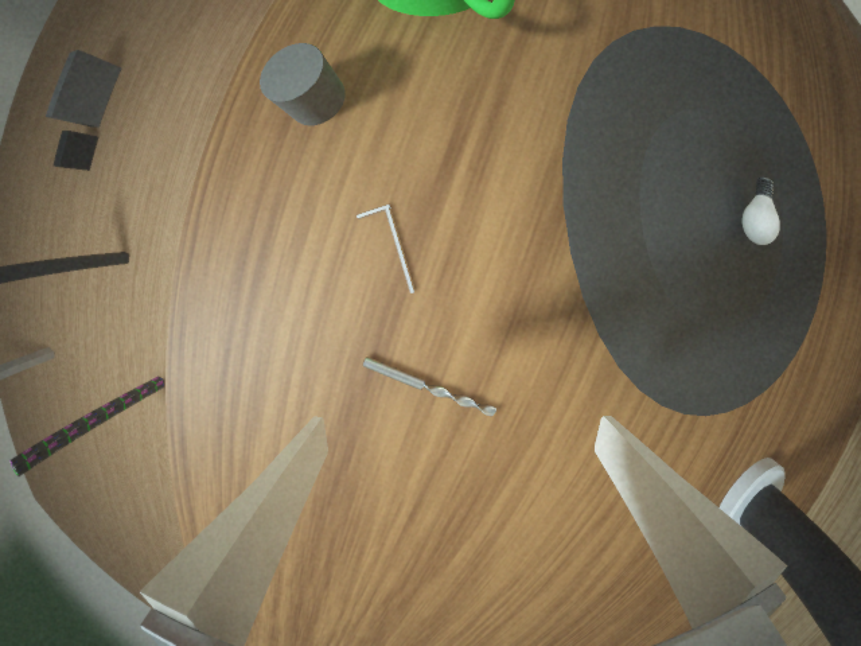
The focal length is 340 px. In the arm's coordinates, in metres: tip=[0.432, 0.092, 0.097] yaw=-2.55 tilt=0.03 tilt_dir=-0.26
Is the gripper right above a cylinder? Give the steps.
Cylinder: pixel (303, 84)
Where the gripper would land: (459, 370)
Error right in the image: about -0.074 m
Error up in the image: about 0.150 m
Image right, in the arm's axes = (cos(yaw), sin(yaw)) = (cos(-2.55), sin(-2.55)) = (-0.830, -0.558)
Image up, in the arm's axes = (-sin(yaw), cos(yaw)) = (0.558, -0.830)
Move = error right * image right + error up * image up = -0.074 * (-0.830, -0.558) + 0.150 * (0.558, -0.830) = (0.145, -0.083) m
New position = tip + move = (0.432, 0.092) + (0.145, -0.083) = (0.577, 0.009) m
Distance to move = sqrt(0.145^2 + (-0.083)^2) = 0.167 m
Lined up (within 0.02 m)? 0.167 >= 0.02, so no
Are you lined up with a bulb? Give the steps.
Bulb: pixel (762, 214)
Where the gripper would land: (459, 370)
Error right in the image: about 0.193 m
Error up in the image: about 0.104 m
Image right, in the arm's axes = (cos(yaw), sin(yaw)) = (cos(-2.55), sin(-2.55)) = (-0.830, -0.558)
Image up, in the arm's axes = (-sin(yaw), cos(yaw)) = (0.558, -0.830)
Move = error right * image right + error up * image up = 0.193 * (-0.830, -0.558) + 0.104 * (0.558, -0.830) = (-0.102, -0.194) m
New position = tip + move = (0.432, 0.092) + (-0.102, -0.194) = (0.330, -0.102) m
Distance to move = sqrt((-0.102)^2 + (-0.194)^2) = 0.219 m
Lined up (within 0.02 m)? 0.219 >= 0.02, so no
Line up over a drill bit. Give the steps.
Drill bit: pixel (421, 384)
Where the gripper would land: (459, 370)
Error right in the image: about -0.021 m
Error up in the image: about -0.006 m
Image right, in the arm's axes = (cos(yaw), sin(yaw)) = (cos(-2.55), sin(-2.55)) = (-0.830, -0.558)
Image up, in the arm's axes = (-sin(yaw), cos(yaw)) = (0.558, -0.830)
Move = error right * image right + error up * image up = -0.021 * (-0.830, -0.558) + (-0.006) * (0.558, -0.830) = (0.014, 0.017) m
New position = tip + move = (0.432, 0.092) + (0.014, 0.017) = (0.446, 0.109) m
Distance to move = sqrt(0.014^2 + 0.017^2) = 0.022 m
Lined up to begin with (within 0.02 m)? 0.022 >= 0.02, so no
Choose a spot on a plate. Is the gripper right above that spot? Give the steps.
Plate: pixel (682, 218)
Where the gripper would land: (459, 370)
Error right in the image: about 0.138 m
Error up in the image: about 0.094 m
Image right, in the arm's axes = (cos(yaw), sin(yaw)) = (cos(-2.55), sin(-2.55)) = (-0.830, -0.558)
Image up, in the arm's axes = (-sin(yaw), cos(yaw)) = (0.558, -0.830)
Move = error right * image right + error up * image up = 0.138 * (-0.830, -0.558) + 0.094 * (0.558, -0.830) = (-0.062, -0.155) m
New position = tip + move = (0.432, 0.092) + (-0.062, -0.155) = (0.370, -0.063) m
Distance to move = sqrt((-0.062)^2 + (-0.155)^2) = 0.167 m
Lined up (within 0.02 m)? 0.167 >= 0.02, so no
